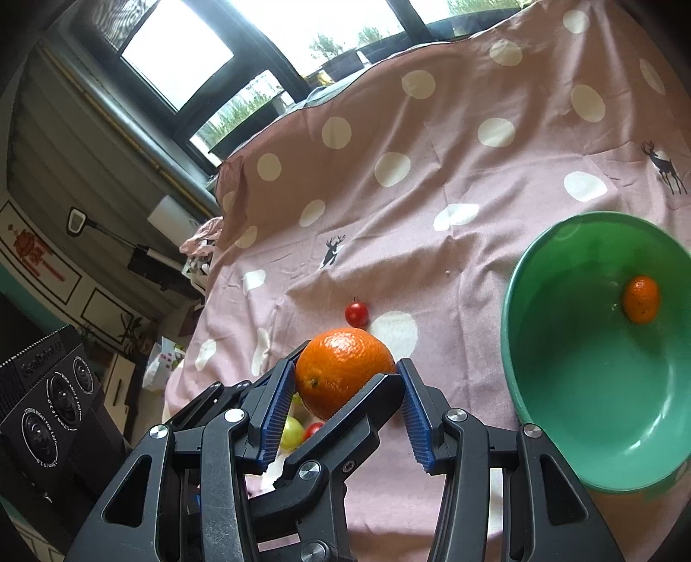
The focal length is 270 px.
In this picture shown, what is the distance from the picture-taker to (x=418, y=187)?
0.364 metres

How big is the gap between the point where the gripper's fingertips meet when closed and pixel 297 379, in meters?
0.029

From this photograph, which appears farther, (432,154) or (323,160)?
(323,160)

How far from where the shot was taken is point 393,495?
0.180 metres

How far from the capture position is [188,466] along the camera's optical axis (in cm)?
6.1

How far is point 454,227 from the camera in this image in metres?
0.281

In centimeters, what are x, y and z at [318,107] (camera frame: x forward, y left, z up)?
(44.9, 5.4, 39.2)

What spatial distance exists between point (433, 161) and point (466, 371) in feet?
1.088

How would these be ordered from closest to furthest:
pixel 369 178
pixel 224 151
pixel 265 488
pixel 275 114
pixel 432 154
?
pixel 265 488 → pixel 432 154 → pixel 369 178 → pixel 275 114 → pixel 224 151

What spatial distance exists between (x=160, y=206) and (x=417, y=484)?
4.150 feet

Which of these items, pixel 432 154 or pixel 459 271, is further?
pixel 432 154

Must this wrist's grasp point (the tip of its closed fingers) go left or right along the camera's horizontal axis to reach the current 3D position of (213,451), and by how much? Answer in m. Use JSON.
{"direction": "left", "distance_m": 0.037}

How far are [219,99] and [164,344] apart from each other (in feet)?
3.673

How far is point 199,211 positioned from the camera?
1.105 metres

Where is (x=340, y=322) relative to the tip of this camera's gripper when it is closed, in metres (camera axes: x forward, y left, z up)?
(0.206, 0.007, 0.004)

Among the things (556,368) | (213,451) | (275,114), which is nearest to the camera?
(213,451)

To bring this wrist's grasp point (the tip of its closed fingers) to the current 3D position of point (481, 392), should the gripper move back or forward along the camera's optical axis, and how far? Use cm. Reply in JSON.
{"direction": "forward", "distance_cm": 4.9}

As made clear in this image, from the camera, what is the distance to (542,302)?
0.186 meters

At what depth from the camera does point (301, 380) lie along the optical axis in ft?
0.354

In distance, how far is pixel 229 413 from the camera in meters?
0.076

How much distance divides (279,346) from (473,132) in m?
0.452

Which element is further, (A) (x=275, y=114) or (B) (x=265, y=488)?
(A) (x=275, y=114)

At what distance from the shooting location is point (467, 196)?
1.080ft

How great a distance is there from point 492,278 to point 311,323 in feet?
0.765

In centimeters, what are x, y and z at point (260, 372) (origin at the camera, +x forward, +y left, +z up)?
(31.9, 10.8, -9.7)

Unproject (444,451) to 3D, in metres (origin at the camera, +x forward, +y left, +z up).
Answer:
(0.064, -0.029, -0.045)

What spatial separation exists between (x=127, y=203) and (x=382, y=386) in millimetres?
1607
